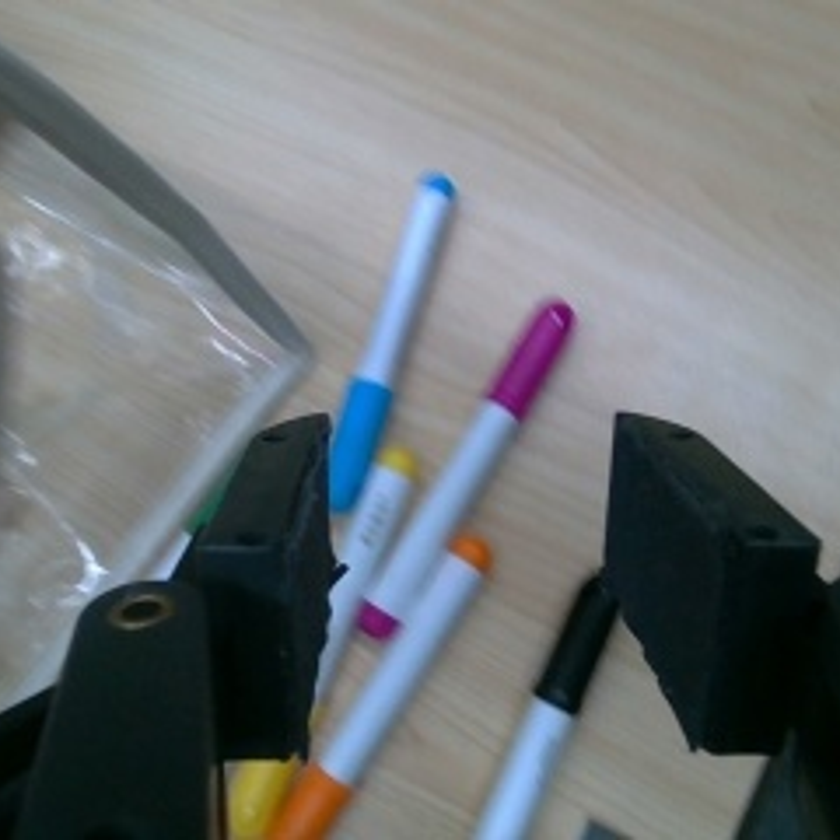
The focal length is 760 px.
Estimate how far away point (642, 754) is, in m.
0.251
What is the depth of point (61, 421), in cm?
29.1
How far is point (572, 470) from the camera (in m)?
0.275
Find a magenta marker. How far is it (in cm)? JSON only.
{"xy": [470, 467], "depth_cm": 26.9}
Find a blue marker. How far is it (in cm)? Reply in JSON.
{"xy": [365, 397], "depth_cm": 27.0}
